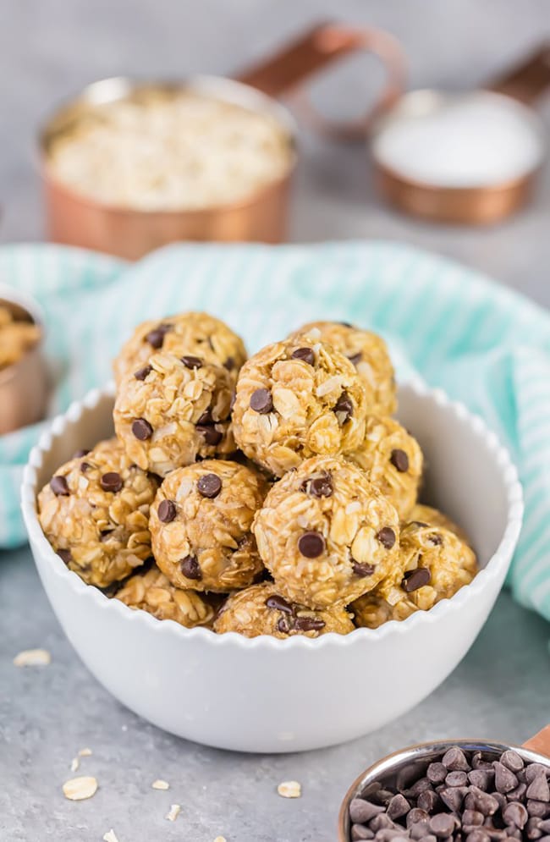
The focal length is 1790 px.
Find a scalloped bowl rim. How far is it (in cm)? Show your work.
Position in the image: (265, 639)
Opposite edges: (28, 534), (515, 544)
Size in the image = sqrt((515 - 28)^2 + (544 - 534)^2) = 487 px
Actual size ≈ 13.4 cm
Depth = focal length * actual size / size in the image = 1790 * 13.4 / 487 = 49.3 cm
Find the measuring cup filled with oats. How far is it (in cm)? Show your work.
Position in the image: (187, 151)
Opposite edges: (47, 210), (400, 63)
Size in the image = sqrt((400 - 47)^2 + (210 - 63)^2) = 382 px
Actual size ≈ 16.7 cm
Depth = focal length * actual size / size in the image = 1790 * 16.7 / 382 = 78.3 cm
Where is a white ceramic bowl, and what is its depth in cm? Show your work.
Position in the image: (296, 665)
Opposite edges: (79, 655), (509, 560)
Size in the image = sqrt((509 - 79)^2 + (655 - 560)^2) = 440 px
Actual size ≈ 12.1 cm
Depth = focal length * actual size / size in the image = 1790 * 12.1 / 440 = 49.2 cm
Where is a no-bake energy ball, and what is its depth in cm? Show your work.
Position in the image: (326, 533)
Opposite edges: (314, 459), (339, 602)
Size in the image = sqrt((339 - 314)^2 + (602 - 459)^2) = 145 px
Actual size ≈ 3.8 cm
Depth = focal length * actual size / size in the image = 1790 * 3.8 / 145 = 46.9 cm
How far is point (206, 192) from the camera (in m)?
0.756
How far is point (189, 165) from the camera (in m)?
0.772
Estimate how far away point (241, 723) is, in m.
0.492
